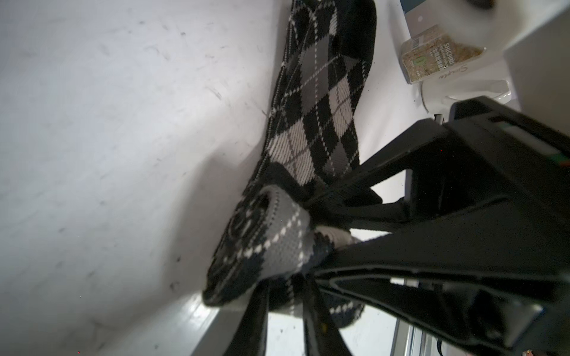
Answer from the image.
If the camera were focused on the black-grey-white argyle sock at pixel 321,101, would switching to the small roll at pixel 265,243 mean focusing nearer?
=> Yes.
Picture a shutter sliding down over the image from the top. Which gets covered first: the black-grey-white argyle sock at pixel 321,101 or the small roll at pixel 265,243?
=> The black-grey-white argyle sock.
